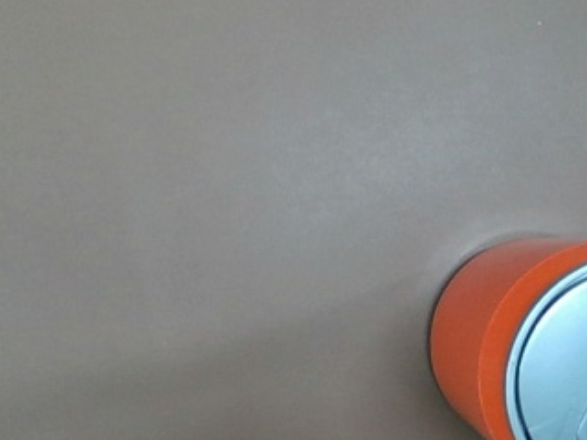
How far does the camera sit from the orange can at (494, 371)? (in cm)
approximately 44.9 cm
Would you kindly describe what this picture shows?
An orange can with a silver top sits on a plain grey surface, partly cut off at the edge of the photo.
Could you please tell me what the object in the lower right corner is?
An orange can with a silver top
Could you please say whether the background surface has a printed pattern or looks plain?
It looks plain
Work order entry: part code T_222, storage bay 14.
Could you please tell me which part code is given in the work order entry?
T_222
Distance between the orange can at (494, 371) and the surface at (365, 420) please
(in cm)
approximately 21.0 cm
